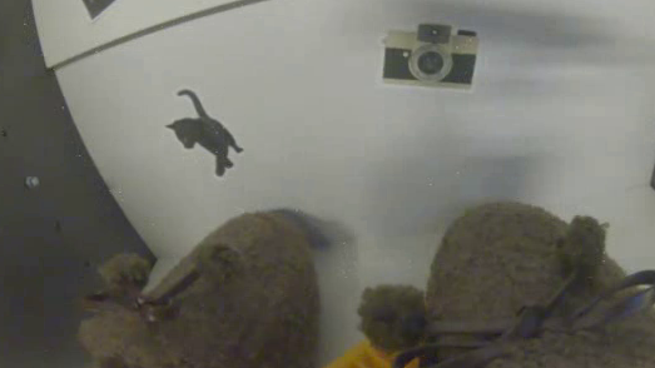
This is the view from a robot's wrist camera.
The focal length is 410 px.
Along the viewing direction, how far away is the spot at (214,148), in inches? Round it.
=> About 9 in.
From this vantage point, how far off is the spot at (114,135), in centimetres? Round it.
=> About 23 cm.
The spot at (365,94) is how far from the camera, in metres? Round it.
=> About 0.20 m.
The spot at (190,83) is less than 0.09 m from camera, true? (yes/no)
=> No.
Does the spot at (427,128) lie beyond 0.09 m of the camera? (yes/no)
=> Yes.
